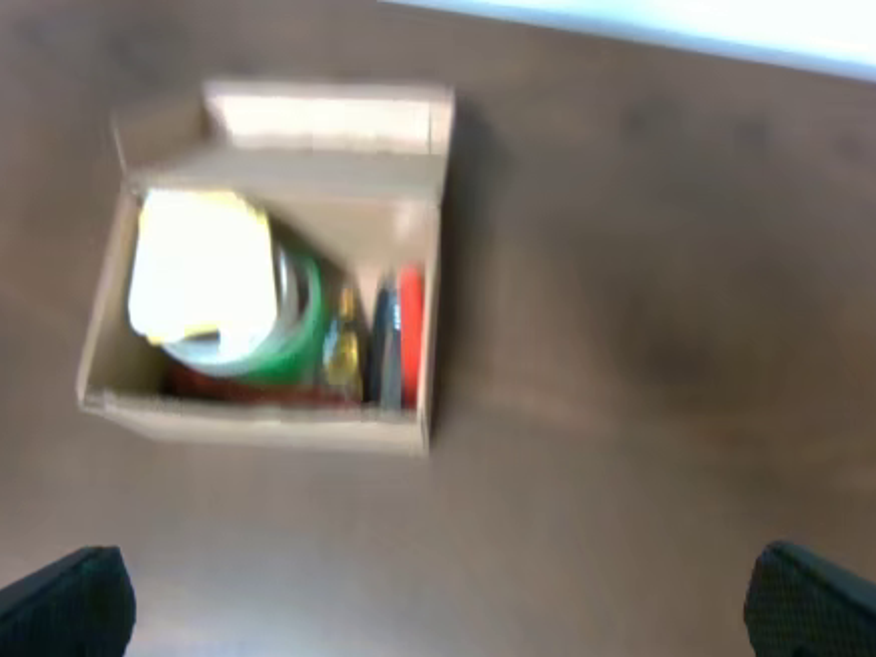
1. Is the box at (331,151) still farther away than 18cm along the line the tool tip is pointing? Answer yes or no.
yes
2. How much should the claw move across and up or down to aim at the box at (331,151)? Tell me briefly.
8.2cm to the left and 0.9cm up.
